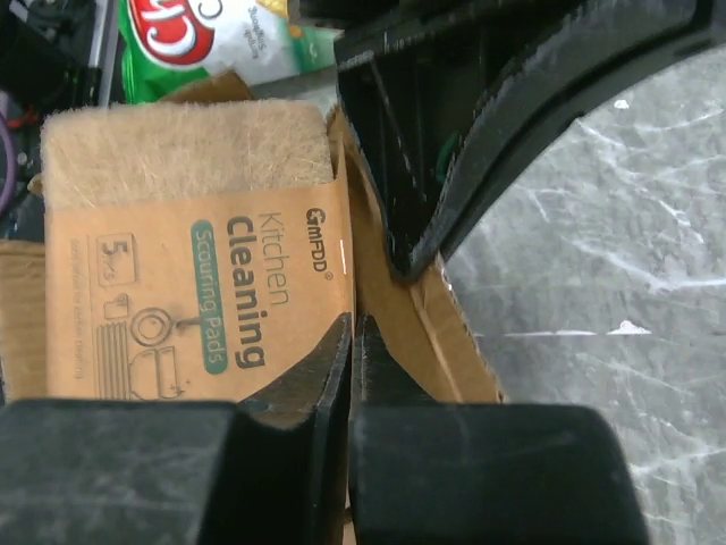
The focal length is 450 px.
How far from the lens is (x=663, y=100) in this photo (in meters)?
0.346

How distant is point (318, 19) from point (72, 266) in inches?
4.47

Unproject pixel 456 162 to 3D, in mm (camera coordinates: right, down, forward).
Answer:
(23, -30, 123)

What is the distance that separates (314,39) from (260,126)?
223 mm

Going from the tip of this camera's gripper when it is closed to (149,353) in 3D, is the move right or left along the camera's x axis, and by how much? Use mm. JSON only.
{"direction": "left", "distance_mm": 68}

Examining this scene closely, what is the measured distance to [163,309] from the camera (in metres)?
0.149

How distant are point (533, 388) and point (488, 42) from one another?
0.264 meters

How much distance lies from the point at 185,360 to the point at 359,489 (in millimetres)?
132

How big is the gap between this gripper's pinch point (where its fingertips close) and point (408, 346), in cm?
2.7

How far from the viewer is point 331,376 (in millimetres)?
93

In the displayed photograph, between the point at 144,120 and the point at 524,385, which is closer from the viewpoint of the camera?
the point at 144,120

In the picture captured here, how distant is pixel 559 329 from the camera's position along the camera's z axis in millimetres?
320

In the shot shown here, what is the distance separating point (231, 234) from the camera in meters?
0.156

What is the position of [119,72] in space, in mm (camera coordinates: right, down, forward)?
(-250, -197, 438)

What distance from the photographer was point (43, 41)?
0.399m

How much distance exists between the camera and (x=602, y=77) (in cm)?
10.6

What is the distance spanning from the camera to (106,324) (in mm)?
146

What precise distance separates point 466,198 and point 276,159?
72 mm

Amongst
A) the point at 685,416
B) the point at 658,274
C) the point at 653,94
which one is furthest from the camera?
the point at 653,94

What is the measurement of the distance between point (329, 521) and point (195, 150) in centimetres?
13.4

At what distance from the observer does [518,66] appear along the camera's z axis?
0.306ft

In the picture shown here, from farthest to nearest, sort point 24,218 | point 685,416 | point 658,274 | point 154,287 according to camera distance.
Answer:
point 24,218 > point 658,274 > point 685,416 > point 154,287

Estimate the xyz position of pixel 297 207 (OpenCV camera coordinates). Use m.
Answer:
(-0.027, -0.023, 0.161)

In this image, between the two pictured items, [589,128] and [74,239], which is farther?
[589,128]

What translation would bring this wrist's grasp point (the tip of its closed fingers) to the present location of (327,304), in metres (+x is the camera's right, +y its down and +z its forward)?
(-0.010, -0.006, 0.006)

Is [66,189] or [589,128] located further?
[589,128]

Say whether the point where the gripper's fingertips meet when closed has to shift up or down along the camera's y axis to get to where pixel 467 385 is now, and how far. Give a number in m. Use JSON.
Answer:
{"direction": "down", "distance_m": 0.021}
